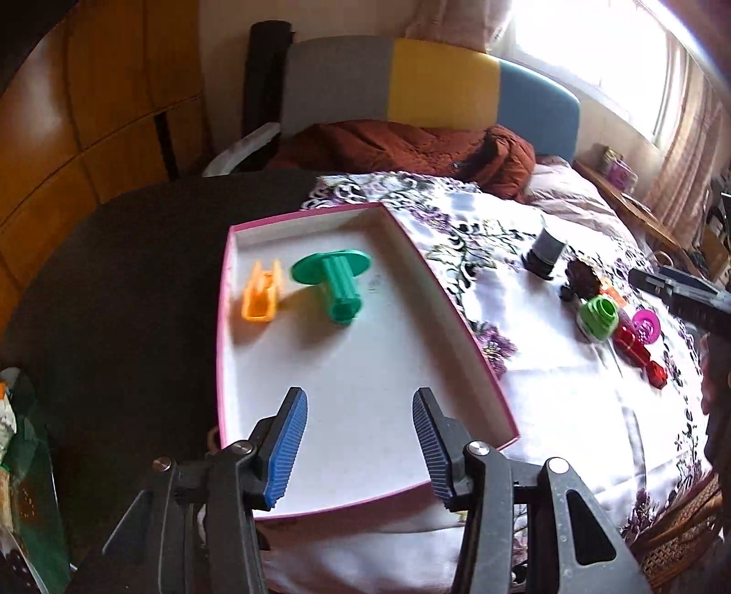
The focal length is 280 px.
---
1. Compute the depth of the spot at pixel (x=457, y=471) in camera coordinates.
65 mm.
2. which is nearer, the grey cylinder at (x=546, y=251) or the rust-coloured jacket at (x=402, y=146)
The grey cylinder.
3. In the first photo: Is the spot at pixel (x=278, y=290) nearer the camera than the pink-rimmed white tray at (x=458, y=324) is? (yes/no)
No.
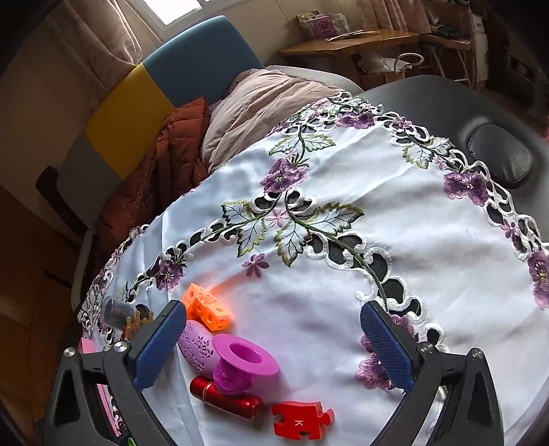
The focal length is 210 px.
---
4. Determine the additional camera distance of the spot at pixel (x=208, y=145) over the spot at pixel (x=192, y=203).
157 mm.
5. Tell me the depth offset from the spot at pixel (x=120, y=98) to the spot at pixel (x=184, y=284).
-272 mm.
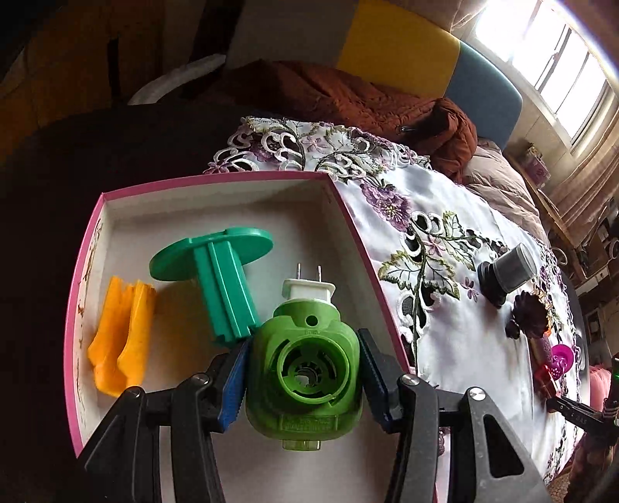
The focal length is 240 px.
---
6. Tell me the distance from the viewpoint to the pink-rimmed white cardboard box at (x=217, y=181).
159 mm.
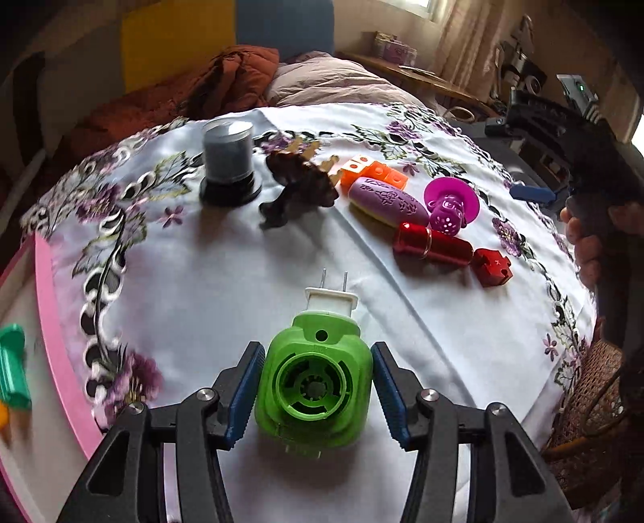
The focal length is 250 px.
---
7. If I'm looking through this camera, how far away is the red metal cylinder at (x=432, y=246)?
176 mm.
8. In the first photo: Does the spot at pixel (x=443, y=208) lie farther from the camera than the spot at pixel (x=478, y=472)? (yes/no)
Yes.
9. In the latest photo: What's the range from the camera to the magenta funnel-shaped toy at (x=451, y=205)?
179 mm.
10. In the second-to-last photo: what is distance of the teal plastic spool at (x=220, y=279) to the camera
111 mm.
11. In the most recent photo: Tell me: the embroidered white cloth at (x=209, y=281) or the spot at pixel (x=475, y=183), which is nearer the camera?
The embroidered white cloth at (x=209, y=281).
